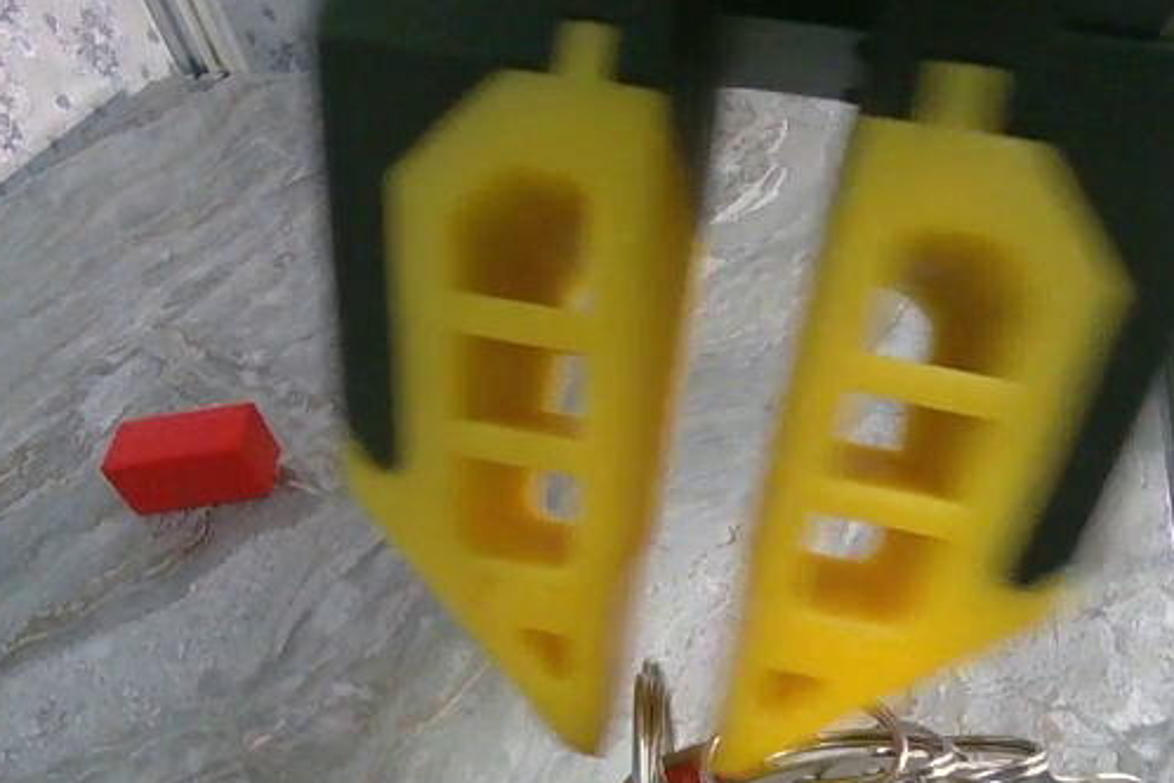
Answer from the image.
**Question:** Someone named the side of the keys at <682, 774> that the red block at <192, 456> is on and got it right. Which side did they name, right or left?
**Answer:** left

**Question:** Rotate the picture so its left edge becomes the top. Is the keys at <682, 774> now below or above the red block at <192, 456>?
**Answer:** below

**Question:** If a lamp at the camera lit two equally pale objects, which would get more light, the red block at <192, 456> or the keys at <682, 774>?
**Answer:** the keys

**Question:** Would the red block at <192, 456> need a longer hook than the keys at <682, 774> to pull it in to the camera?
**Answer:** yes

